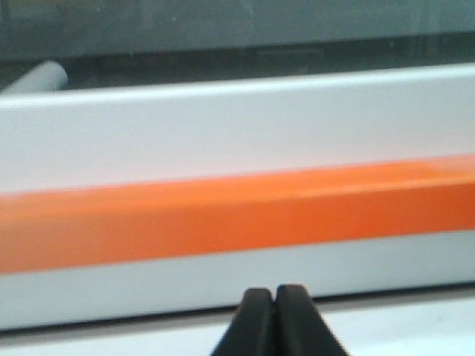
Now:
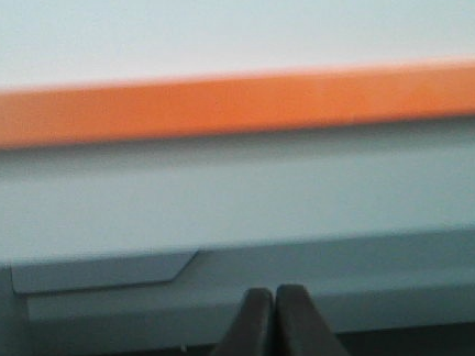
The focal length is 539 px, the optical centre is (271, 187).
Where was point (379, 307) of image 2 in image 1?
[333, 12]
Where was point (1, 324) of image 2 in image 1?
out of view
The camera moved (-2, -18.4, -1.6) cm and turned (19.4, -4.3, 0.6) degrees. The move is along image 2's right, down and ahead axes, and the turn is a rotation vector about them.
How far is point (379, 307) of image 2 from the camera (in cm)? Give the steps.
In image 1: (333, 12)
Lens distortion: small
Without the rotation = (333, 12) rotated by (-19.4, 4.3, -0.6) degrees = (370, 199)
Shift in y = 199 - 307 = -108 px
Pixels from centre = 199 - 187 = 12 px
Depth = (focal length * move down - pixels from centre * move ahead) / shift = (539 * (-18.4) - 12 * (-1.6)) / (-108) = (-9917.6 - (-19.2)) / (-108) = -9898.4 / (-108) = 91.7 cm
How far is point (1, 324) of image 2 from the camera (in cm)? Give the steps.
In image 1: out of view, so can't triangulate
Estimated depth ~ 82.1 cm
